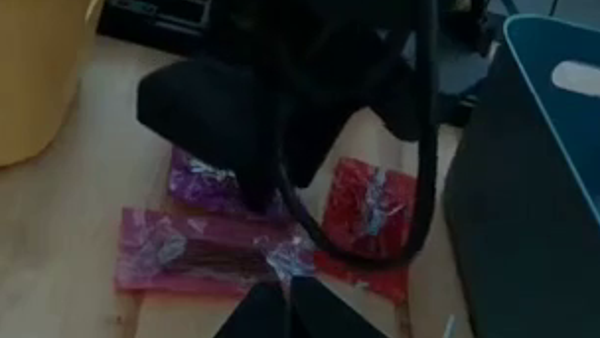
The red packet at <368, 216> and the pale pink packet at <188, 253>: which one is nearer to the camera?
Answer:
pale pink packet
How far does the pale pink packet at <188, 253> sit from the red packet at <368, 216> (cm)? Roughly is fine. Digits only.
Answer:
12
